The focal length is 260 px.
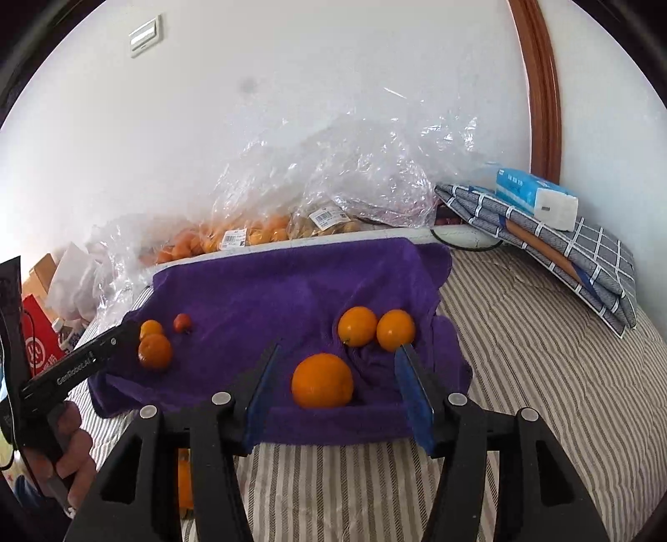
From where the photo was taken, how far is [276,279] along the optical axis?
1.017 ft

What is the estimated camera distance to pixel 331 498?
12.1 cm

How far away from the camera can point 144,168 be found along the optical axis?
1.283 feet

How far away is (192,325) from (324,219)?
22.8 cm

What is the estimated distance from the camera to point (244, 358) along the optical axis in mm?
220

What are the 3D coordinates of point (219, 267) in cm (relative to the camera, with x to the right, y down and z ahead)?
(-15.9, -2.1, 31.8)

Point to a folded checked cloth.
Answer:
(562, 249)

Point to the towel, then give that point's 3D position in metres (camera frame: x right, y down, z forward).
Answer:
(271,292), at (-0.078, 0.010, 0.293)

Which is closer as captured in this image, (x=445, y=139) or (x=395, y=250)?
(x=395, y=250)

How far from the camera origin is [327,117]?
0.374 m

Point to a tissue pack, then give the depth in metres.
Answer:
[536,198], 0.259 metres

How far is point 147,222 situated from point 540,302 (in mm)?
577

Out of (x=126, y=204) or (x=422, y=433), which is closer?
(x=422, y=433)

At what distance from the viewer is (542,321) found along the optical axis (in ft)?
0.656

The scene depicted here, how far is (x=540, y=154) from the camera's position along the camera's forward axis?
0.382 metres

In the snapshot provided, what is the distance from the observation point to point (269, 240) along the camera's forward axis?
0.376 meters

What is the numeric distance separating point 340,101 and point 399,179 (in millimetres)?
193

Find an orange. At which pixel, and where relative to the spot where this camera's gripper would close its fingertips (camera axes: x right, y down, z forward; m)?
(322, 380), offset (-0.011, 0.025, 0.028)

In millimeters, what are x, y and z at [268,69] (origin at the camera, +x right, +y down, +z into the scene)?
(-121, -372, 318)

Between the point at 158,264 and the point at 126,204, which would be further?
the point at 126,204

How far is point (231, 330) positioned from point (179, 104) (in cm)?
44.2
